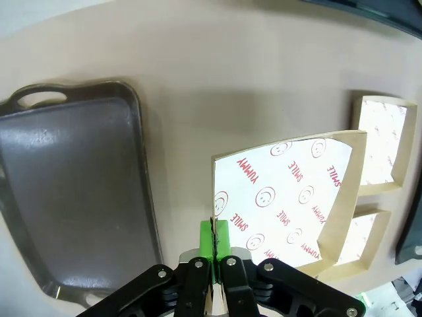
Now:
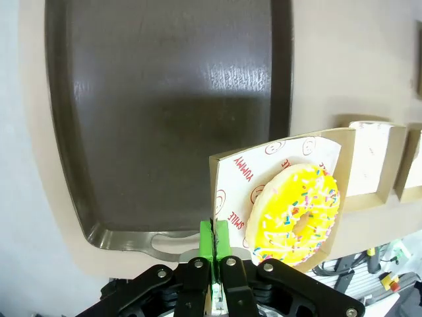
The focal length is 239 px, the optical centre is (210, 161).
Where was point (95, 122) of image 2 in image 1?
[31, 220]
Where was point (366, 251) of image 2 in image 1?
hidden
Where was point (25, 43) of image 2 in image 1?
out of view
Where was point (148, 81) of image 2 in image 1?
[54, 198]
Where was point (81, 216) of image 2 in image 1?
[35, 278]
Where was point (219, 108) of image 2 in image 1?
[106, 220]
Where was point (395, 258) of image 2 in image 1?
hidden
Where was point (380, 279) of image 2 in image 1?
out of view
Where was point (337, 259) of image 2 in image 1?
hidden
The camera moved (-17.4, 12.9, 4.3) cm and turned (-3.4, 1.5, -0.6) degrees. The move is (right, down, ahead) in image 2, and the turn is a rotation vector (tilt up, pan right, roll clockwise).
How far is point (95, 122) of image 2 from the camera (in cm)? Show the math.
Same point in image 1: (31, 220)
Lens distortion: too large to triangulate
Estimated depth ≈ 27.5 cm
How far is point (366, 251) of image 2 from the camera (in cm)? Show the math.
Same point in image 1: hidden, so can't triangulate
Estimated depth ≈ 64.3 cm
